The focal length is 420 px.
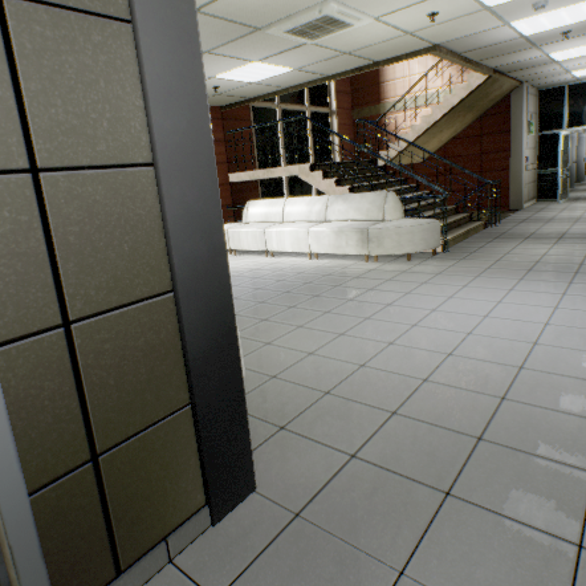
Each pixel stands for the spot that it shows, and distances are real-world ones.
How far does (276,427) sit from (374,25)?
5110 millimetres

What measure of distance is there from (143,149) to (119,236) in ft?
1.13

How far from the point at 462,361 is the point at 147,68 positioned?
2.94 metres

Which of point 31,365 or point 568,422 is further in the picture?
point 568,422

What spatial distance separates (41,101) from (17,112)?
0.08m

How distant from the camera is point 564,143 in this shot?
12035 millimetres

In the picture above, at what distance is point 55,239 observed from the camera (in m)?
1.32

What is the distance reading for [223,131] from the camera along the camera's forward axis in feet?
31.9

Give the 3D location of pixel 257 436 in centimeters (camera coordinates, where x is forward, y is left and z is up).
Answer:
(262, 22, -86)

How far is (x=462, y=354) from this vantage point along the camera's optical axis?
3.48 m

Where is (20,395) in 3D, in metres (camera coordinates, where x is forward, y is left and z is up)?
(1.30, 0.85, -0.32)

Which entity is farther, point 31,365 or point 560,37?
point 560,37

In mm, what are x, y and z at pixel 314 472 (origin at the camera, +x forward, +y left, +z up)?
(2280, -105, -924)

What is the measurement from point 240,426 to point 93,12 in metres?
1.78

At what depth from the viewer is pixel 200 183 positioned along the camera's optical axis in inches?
67.7

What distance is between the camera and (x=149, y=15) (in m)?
1.45

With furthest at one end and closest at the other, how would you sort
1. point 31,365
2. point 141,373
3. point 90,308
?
point 141,373, point 90,308, point 31,365

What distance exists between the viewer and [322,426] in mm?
2676

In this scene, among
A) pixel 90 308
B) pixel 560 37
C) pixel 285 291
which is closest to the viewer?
pixel 90 308

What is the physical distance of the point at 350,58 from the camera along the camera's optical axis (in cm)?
673

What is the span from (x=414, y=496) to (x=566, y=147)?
13.5 m

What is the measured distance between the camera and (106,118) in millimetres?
1405
